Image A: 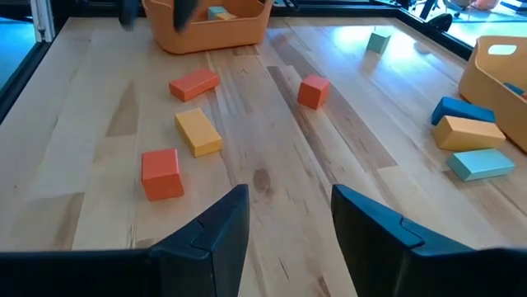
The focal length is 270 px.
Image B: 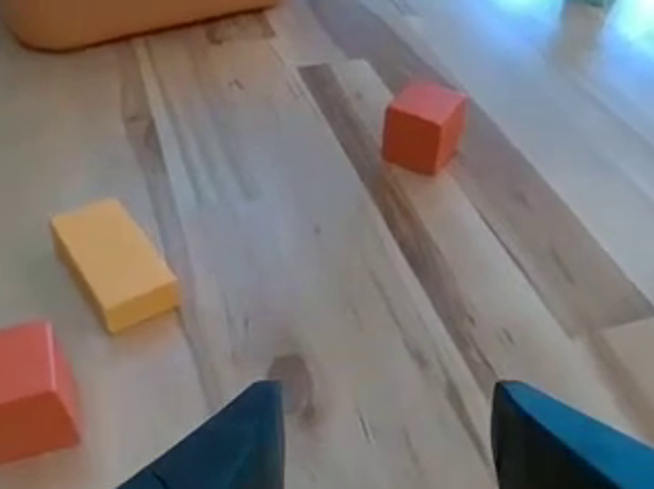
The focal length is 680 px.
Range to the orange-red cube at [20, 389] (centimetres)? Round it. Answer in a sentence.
I'd estimate 20 cm.
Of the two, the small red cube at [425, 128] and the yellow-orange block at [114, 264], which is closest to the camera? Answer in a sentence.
The yellow-orange block sits closer.
